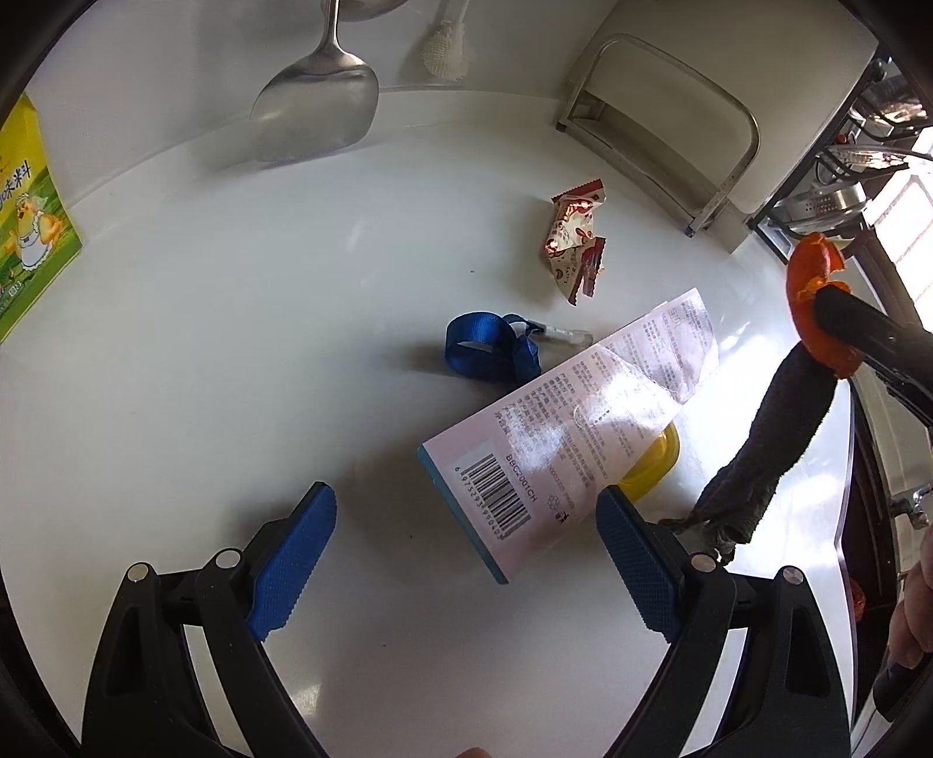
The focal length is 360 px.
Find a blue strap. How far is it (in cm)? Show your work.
Pixel: (484, 348)
Edges: (446, 344), (537, 350)
Size in the image = sqrt((537 - 446)^2 + (350 - 344)^2) = 91 px
Real size ≈ 4.1 cm
Depth = focal length * real size / size in the image = 360 * 4.1 / 91 = 16.2 cm
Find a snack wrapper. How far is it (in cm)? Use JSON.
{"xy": [571, 235], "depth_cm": 22.3}
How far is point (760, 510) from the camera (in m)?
0.095
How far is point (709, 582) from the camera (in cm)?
5.9
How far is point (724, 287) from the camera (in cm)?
29.2
